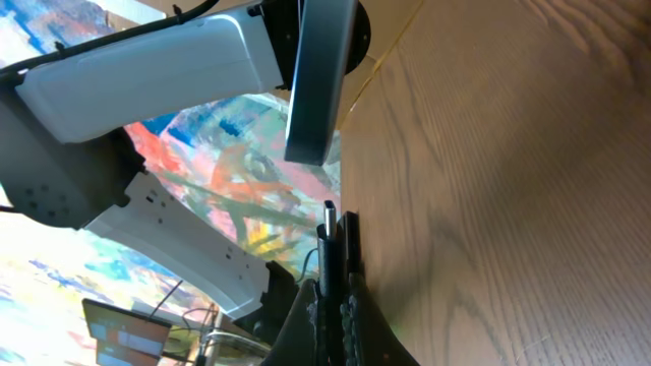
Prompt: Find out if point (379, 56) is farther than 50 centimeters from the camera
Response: Yes.

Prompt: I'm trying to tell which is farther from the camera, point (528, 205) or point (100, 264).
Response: point (100, 264)

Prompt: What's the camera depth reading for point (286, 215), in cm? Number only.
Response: 119.4

